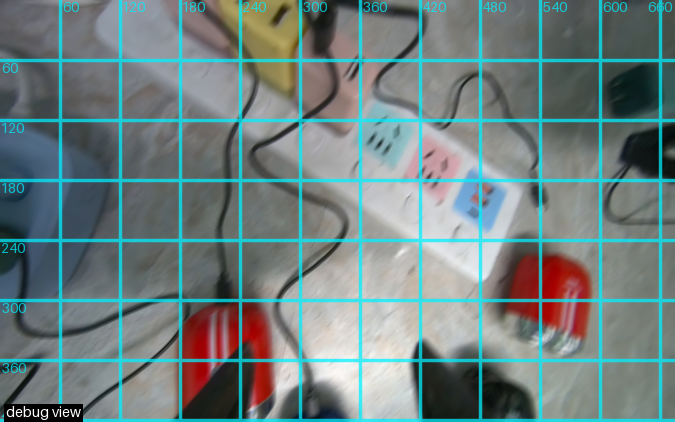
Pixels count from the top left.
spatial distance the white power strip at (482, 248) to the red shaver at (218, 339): 7.2 inches
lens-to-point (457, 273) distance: 7.0 inches
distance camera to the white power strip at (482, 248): 6.7 inches
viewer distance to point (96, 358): 6.1 inches
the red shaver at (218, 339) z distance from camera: 5.4 inches
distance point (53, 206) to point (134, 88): 3.6 inches
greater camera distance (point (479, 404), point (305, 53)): point (305, 53)
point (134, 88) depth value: 6.7 inches
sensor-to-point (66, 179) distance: 5.2 inches
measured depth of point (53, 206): 5.2 inches
